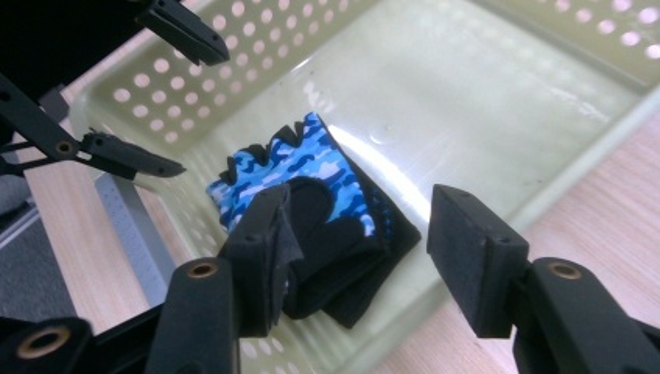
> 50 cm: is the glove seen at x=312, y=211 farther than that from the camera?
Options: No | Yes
No
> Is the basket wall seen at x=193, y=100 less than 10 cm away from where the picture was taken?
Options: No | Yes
No
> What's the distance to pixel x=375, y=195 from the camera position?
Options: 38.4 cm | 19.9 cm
19.9 cm
